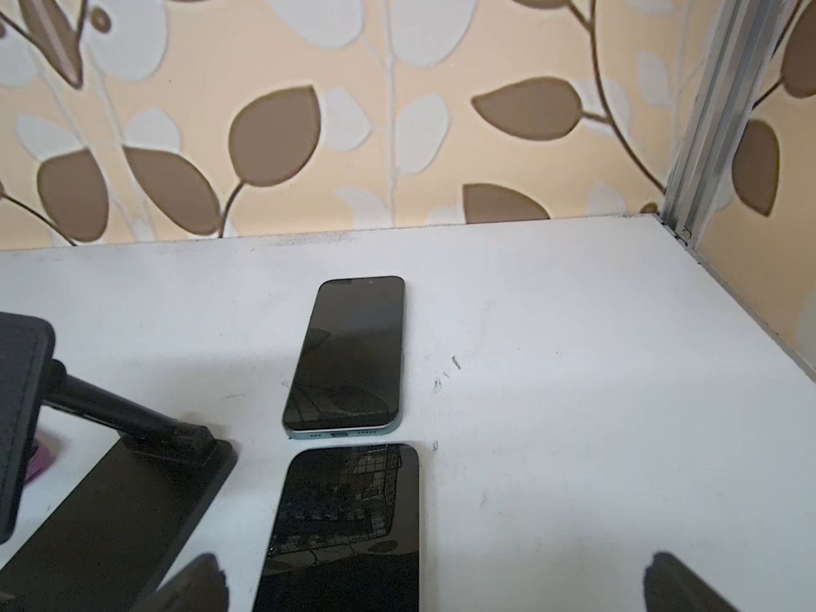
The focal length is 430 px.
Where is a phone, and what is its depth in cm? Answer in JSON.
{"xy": [342, 401], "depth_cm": 26.6}
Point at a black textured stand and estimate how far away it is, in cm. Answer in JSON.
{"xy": [98, 557], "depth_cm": 19.8}
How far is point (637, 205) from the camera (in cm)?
49.2
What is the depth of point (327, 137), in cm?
43.1
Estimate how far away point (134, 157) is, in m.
0.428
